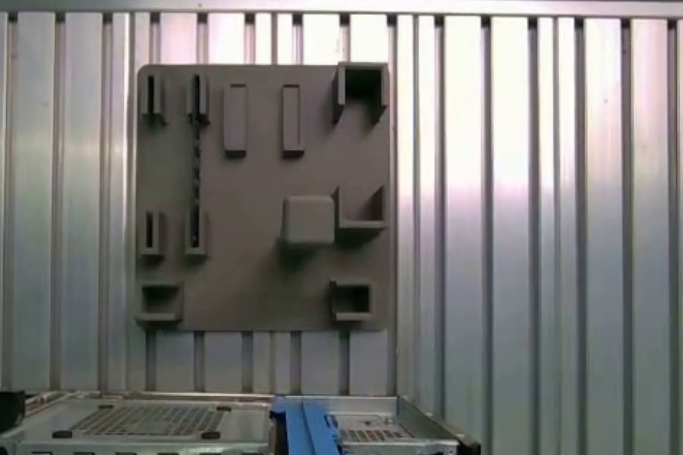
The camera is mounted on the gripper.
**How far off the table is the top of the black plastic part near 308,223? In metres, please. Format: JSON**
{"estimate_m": 0.145}

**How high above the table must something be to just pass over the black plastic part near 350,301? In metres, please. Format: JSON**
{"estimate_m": 0.044}

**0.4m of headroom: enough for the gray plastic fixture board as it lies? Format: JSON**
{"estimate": true}

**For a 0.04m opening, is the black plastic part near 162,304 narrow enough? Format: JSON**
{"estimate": true}

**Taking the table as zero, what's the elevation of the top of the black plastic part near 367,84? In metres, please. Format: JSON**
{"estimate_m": 0.045}

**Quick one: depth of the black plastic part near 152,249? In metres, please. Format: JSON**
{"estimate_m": 0.440}

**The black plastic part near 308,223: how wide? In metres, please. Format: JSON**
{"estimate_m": 0.030}

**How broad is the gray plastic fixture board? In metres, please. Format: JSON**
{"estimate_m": 0.201}

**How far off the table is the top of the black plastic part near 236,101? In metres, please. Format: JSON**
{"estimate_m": 0.021}

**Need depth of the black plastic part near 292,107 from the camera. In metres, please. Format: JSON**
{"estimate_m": 0.457}

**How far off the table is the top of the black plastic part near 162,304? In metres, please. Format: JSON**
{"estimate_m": 0.045}

